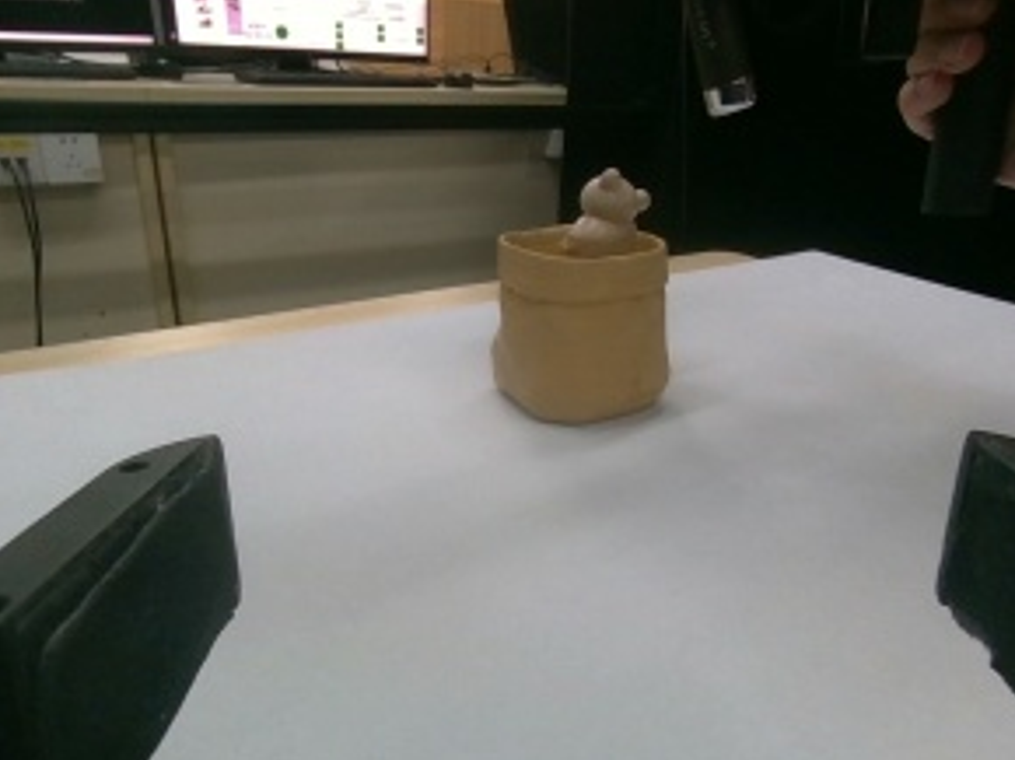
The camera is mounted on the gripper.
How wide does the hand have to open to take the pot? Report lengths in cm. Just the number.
7.3
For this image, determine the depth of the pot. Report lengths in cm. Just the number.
32.5
